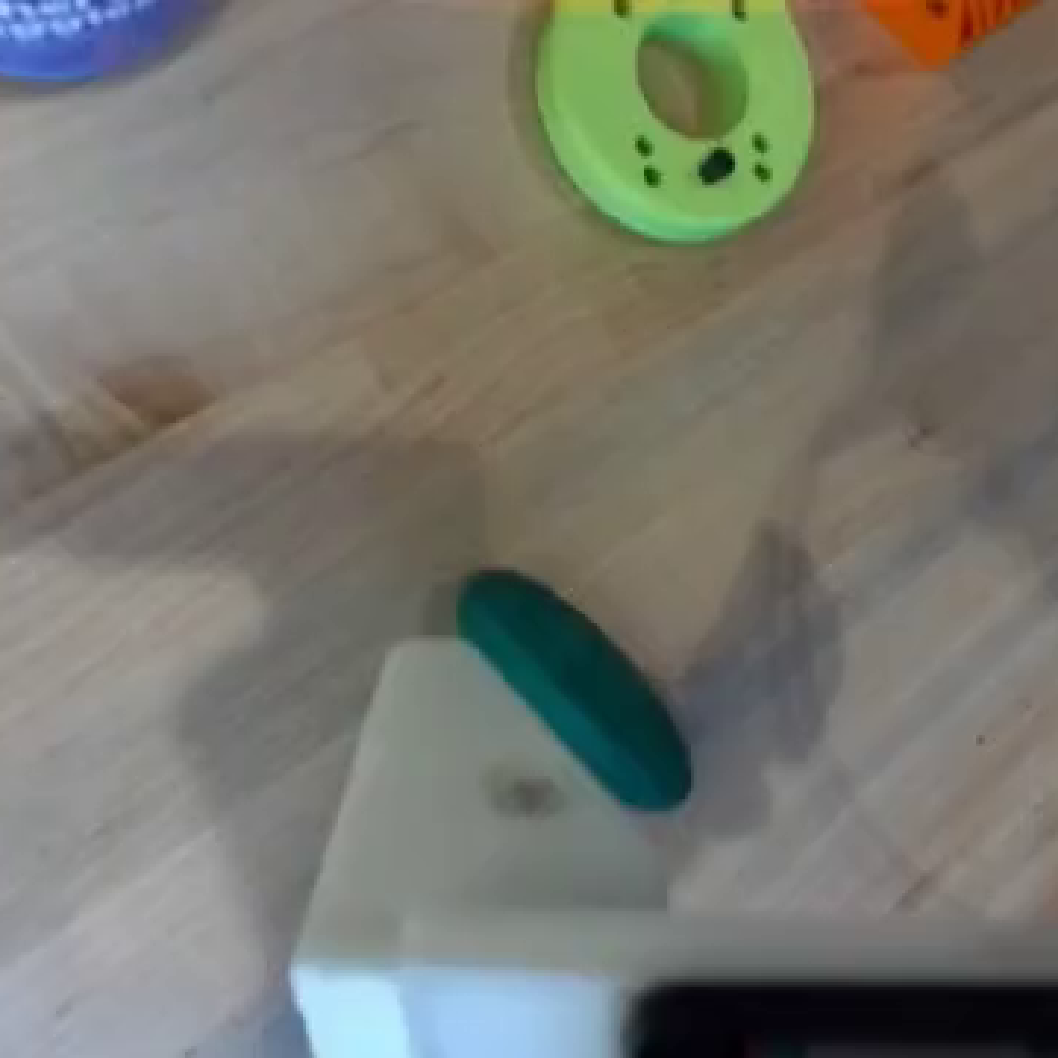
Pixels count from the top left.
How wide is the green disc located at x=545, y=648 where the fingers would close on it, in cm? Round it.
The span of the green disc located at x=545, y=648 from edge to edge is 3 centimetres.

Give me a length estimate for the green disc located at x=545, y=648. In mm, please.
Judging from the image, the green disc located at x=545, y=648 is about 88 millimetres long.

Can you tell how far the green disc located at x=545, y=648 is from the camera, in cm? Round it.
Measured from the camera, the green disc located at x=545, y=648 is 29 centimetres away.

